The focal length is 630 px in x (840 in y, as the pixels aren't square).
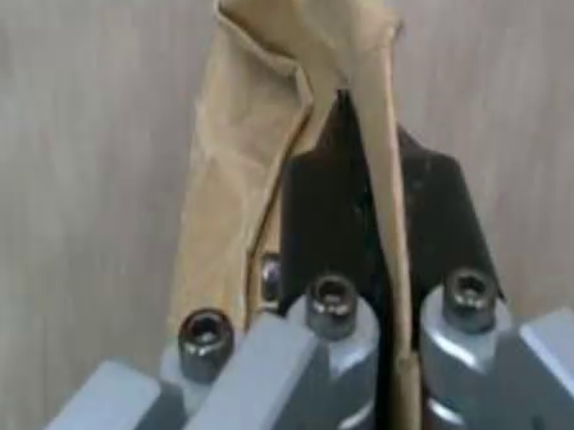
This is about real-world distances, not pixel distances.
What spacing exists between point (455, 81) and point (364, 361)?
198 millimetres

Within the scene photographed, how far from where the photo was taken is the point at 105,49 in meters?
0.28

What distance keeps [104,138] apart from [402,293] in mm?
191

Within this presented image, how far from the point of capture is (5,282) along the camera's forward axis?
24.4 cm

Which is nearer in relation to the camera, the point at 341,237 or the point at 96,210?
the point at 341,237

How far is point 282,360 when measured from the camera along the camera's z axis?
0.262ft

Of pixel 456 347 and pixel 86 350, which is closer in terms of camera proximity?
pixel 456 347

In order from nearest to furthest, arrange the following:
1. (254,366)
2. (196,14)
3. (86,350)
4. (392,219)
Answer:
(254,366) → (392,219) → (86,350) → (196,14)

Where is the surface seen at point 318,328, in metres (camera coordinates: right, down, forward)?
(0.005, 0.012, 0.093)

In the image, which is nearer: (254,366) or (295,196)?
(254,366)

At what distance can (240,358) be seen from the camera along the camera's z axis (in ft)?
0.26

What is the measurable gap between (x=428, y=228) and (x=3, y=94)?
0.22m

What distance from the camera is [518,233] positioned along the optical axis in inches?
9.74

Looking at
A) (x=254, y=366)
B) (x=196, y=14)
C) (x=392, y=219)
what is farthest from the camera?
(x=196, y=14)

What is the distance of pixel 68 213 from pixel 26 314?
0.108 ft

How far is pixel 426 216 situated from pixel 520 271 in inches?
5.83

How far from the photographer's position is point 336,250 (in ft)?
0.35

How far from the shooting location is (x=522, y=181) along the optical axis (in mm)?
254

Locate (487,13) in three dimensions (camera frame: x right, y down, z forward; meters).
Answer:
(0.093, -0.070, 0.278)

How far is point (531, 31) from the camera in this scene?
275 mm

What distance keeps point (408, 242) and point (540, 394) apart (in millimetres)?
34

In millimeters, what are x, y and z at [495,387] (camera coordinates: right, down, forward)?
(29, 18, 86)

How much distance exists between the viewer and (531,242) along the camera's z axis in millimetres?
246
